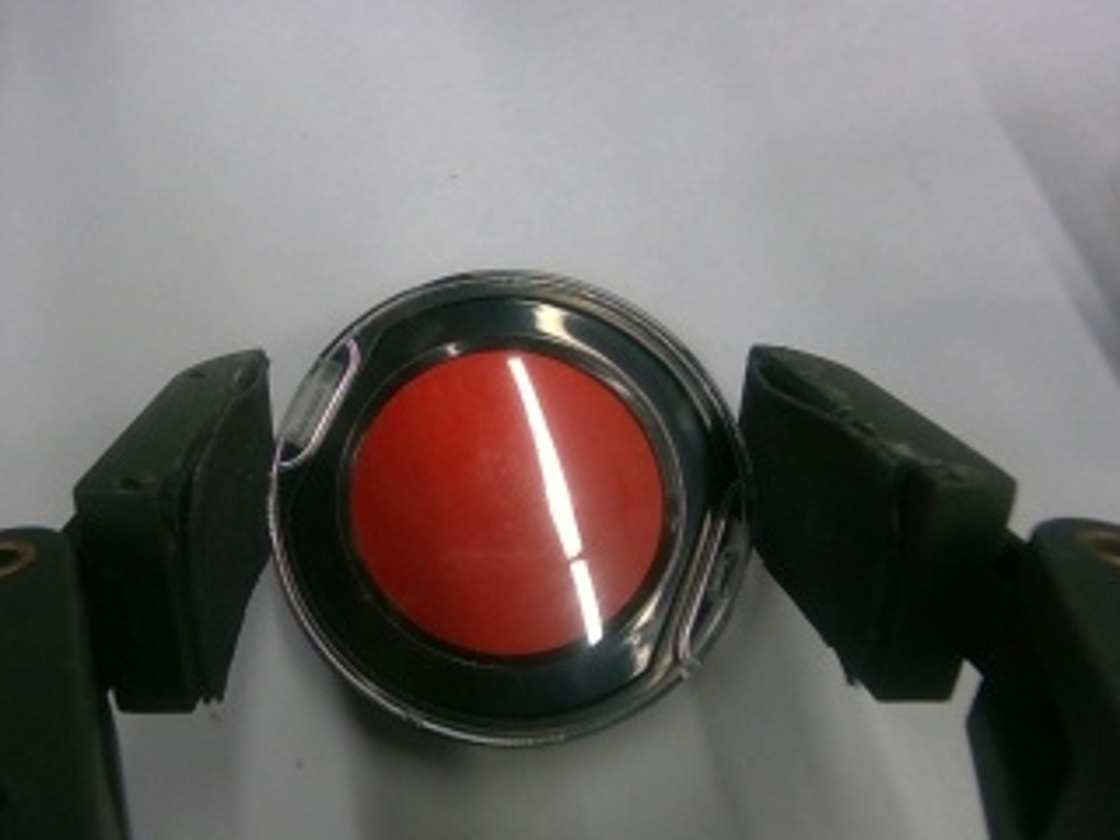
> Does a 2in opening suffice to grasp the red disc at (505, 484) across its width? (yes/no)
yes
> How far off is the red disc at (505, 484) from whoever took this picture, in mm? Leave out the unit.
88
